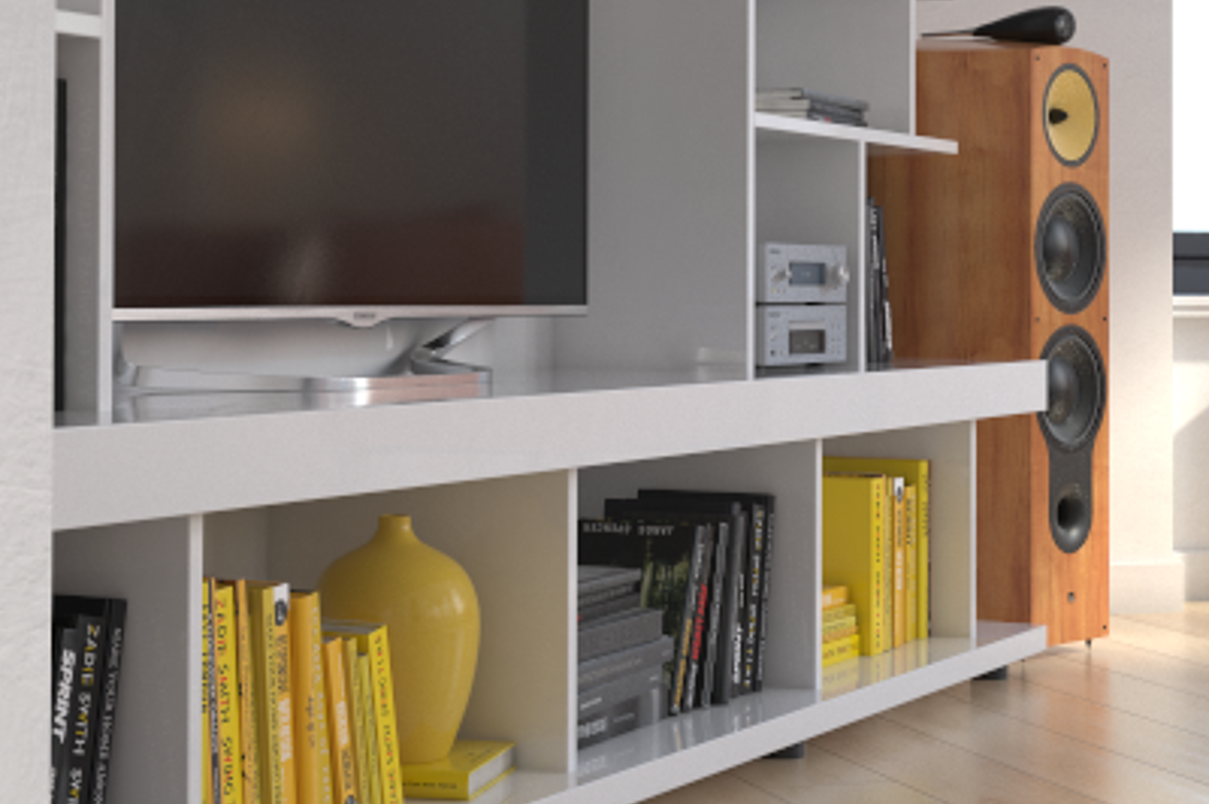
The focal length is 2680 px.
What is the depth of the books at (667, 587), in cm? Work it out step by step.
Edges: (653, 517), (718, 699)
Actual span ≈ 24.9 cm
Span in the image = √((718 − 653)² + (699 − 517)²) = 193 px
Distance = focal length × actual span / span in the image = 2680 × 24.9 / 193 = 345.8 cm
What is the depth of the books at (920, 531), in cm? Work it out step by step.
Edges: (856, 458), (926, 637)
Actual span ≈ 29.8 cm
Span in the image = √((926 − 856)² + (637 − 458)²) = 192 px
Distance = focal length × actual span / span in the image = 2680 × 29.8 / 192 = 416.0 cm
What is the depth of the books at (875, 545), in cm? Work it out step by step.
Edges: (873, 457), (873, 655)
Actual span ≈ 30.6 cm
Span in the image = 655 − 457 = 198 px
Distance = focal length × actual span / span in the image = 2680 × 30.6 / 198 = 414.2 cm
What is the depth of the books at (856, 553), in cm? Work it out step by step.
Edges: (858, 472), (861, 655)
Actual span ≈ 27.0 cm
Span in the image = √((861 − 858)² + (655 − 472)²) = 183 px
Distance = focal length × actual span / span in the image = 2680 × 27.0 / 183 = 395.4 cm
